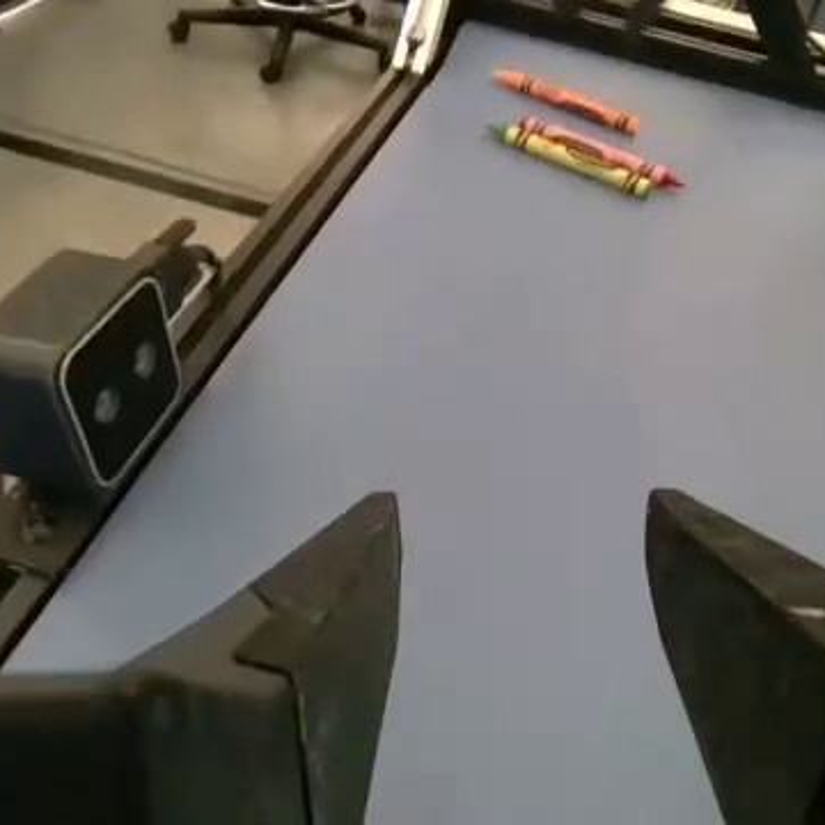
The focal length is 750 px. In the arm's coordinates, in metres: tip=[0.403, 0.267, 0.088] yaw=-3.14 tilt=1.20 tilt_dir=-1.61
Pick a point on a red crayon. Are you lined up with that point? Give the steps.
Red crayon: at (622, 159)
Where the gripper would land if it went straight down: (453, 778)
Offset right in the picture ~ 0.081 m
Offset up in the picture ~ 0.298 m
Picture right, in the arm's axes = (cos(yaw), sin(yaw)) = (cos(-3.14), sin(-3.14)) = (-1.000, -0.002)
Picture up, in the arm's axes = (-sin(yaw), cos(yaw)) = (0.002, -1.000)
Move = offset right * picture right + offset up * picture up = 0.081 * (-1.000, -0.002) + 0.298 * (0.002, -1.000) = (-0.080, -0.298) m
Target = tip + move = (0.403, 0.267) + (-0.080, -0.298) = (0.323, -0.031) m
Length of the move = sqrt((-0.080)**2 + (-0.298)**2) = 0.309 m
Lined up (within 0.02 m)? 0.309 >= 0.02, so no
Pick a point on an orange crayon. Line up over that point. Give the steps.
Orange crayon: at (525, 83)
Where the gripper would land if it went straight down: (453, 778)
Offset right in the picture ~ 0.037 m
Offset up in the picture ~ 0.380 m
Picture right, in the arm's axes = (cos(yaw), sin(yaw)) = (cos(-3.14), sin(-3.14)) = (-1.000, -0.002)
Picture up, in the arm's axes = (-sin(yaw), cos(yaw)) = (0.002, -1.000)
Move = offset right * picture right + offset up * picture up = 0.037 * (-1.000, -0.002) + 0.380 * (0.002, -1.000) = (-0.036, -0.380) m
Target = tip + move = (0.403, 0.267) + (-0.036, -0.380) = (0.367, -0.113) m
Length of the move = sqrt((-0.036)**2 + (-0.380)**2) = 0.382 m
Lined up before the move (within 0.02 m)? 0.382 >= 0.02, so no
